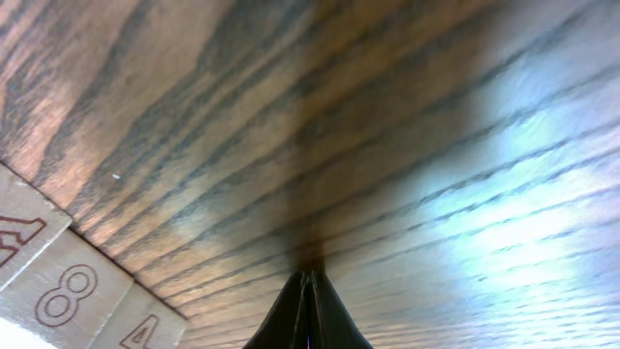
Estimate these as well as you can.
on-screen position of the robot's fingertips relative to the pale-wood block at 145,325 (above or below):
Above.
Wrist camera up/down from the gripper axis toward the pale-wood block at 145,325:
Down.
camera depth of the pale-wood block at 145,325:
11 cm.
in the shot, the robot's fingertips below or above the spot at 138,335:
Above.
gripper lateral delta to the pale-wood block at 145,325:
6 cm left.
